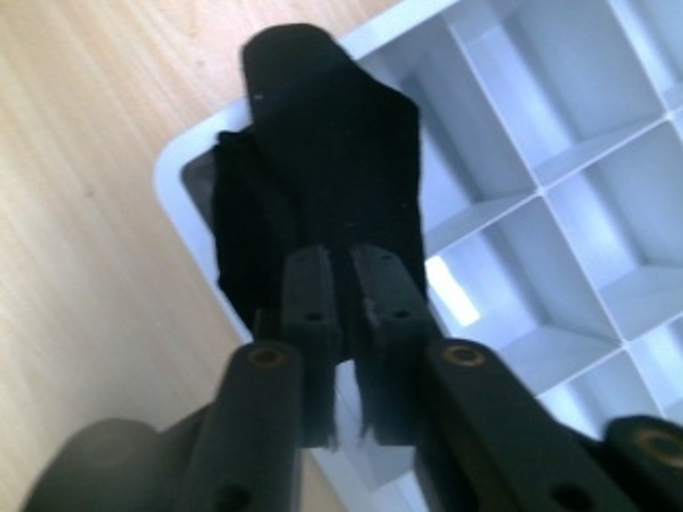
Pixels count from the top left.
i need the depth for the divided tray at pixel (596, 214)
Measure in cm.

I'd estimate 25.5cm.

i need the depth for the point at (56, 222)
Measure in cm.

I'd estimate 22.2cm.

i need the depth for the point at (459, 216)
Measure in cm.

I'd estimate 23.5cm.

